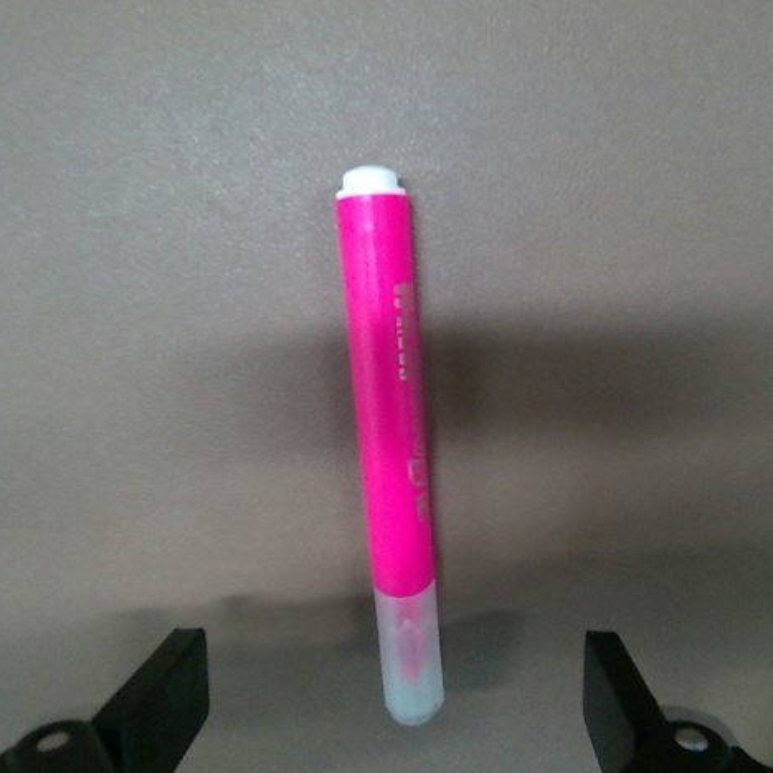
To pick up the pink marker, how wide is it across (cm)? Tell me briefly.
Just about 1.5 cm.
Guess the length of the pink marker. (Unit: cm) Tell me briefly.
About 13.3 cm, I think.
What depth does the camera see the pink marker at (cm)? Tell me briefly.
Maybe 13.0 cm.
